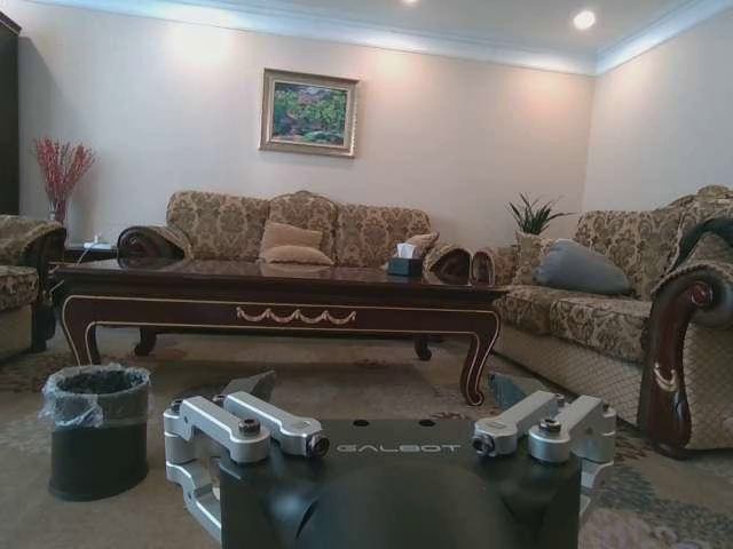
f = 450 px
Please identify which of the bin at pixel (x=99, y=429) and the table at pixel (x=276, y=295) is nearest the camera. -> The nearer one is the bin.
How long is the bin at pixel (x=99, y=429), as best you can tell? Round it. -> close to 0.4 meters
